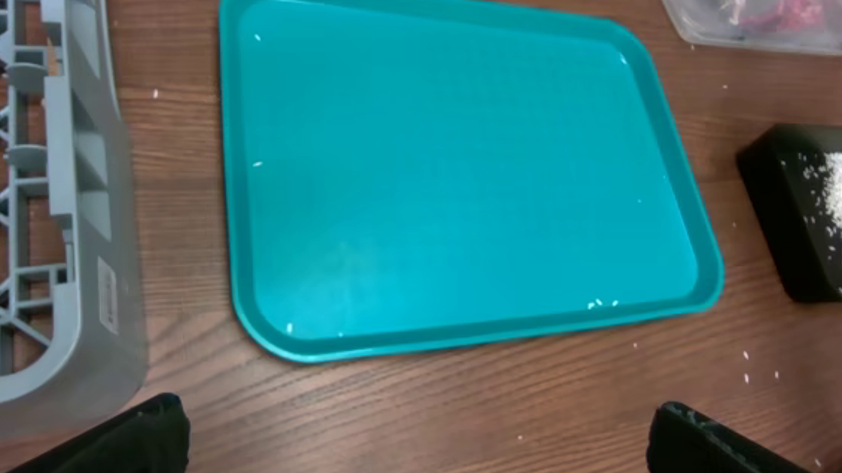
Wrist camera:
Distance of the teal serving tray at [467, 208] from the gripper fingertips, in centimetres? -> Roughly 29.2 centimetres.
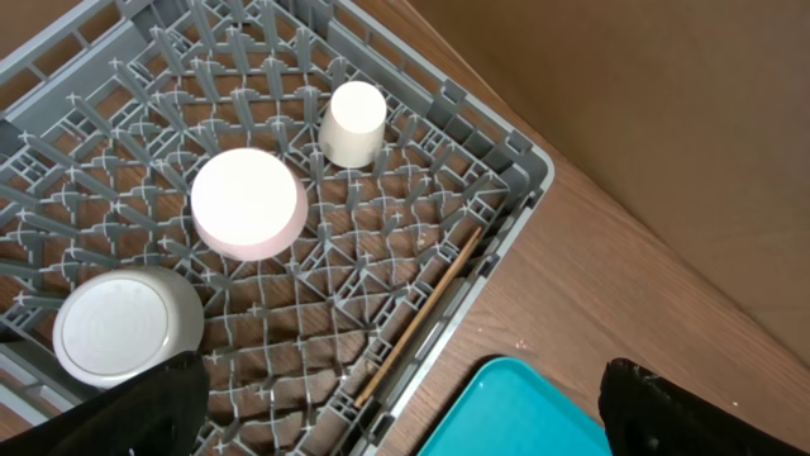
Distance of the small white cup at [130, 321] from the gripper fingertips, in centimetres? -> Roughly 35.2 centimetres.
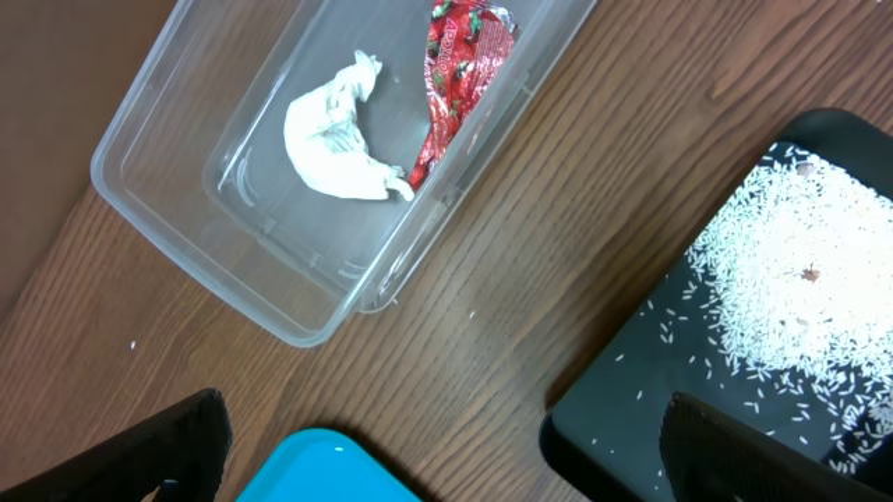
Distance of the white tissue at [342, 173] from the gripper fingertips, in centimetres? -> Roughly 24.2 centimetres.
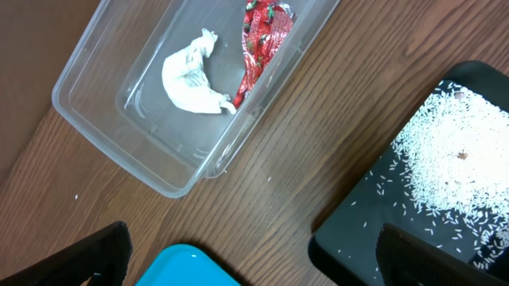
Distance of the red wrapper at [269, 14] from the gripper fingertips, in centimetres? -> Roughly 26.4 centimetres.
